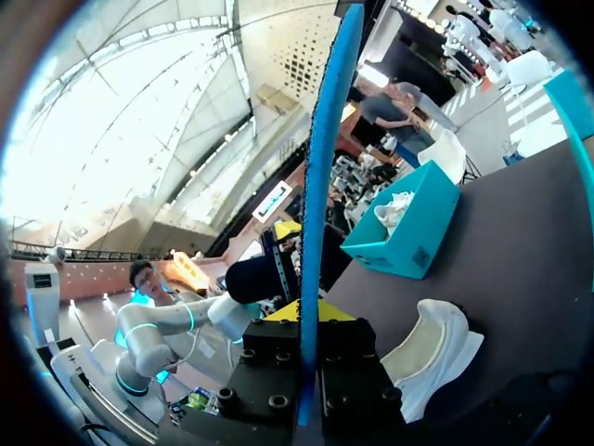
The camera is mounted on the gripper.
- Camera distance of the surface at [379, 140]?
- Roughly 224.9 in
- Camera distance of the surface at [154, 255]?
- Roughly 189.8 in
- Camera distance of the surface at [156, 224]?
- Roughly 177.9 in
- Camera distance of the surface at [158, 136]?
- Roughly 125.9 in
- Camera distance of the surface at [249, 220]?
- Roughly 290.3 in
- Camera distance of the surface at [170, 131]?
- Roughly 135.6 in
